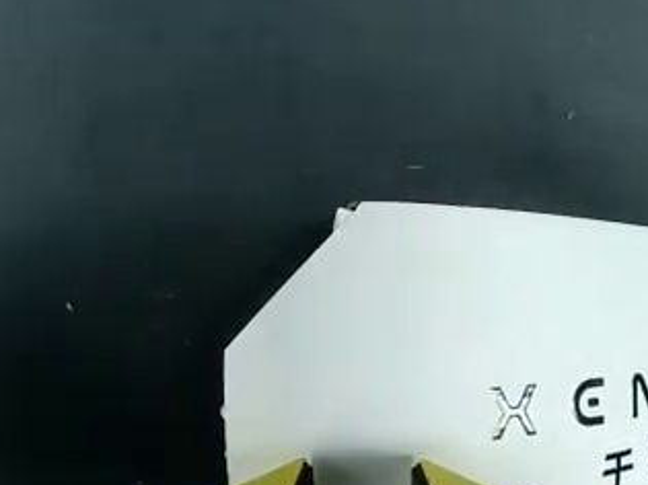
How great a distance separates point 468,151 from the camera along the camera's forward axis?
169mm

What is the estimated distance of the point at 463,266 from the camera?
116 mm

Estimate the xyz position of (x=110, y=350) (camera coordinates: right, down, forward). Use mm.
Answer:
(-83, 38, 149)

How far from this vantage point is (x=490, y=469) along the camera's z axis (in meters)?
0.101

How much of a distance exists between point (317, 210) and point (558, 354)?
0.320 feet

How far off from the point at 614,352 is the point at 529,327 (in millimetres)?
34

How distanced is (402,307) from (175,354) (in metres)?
0.088

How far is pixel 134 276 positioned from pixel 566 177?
0.600 feet

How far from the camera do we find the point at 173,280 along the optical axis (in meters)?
0.155

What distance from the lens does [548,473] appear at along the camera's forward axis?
0.330 ft

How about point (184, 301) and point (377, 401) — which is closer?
point (377, 401)

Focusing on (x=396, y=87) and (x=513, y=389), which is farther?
(x=396, y=87)

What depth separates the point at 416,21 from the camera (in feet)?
0.594

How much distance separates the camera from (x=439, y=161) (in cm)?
16.7

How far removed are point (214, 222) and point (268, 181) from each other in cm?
2.5

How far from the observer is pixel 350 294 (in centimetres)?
11.1

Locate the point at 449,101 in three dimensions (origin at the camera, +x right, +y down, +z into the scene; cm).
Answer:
(5.1, -6.1, 17.3)

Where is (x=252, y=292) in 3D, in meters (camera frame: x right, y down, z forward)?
(-0.026, 0.018, 0.155)

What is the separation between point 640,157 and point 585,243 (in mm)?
102

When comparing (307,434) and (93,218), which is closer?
(307,434)

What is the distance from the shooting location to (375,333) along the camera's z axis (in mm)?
109
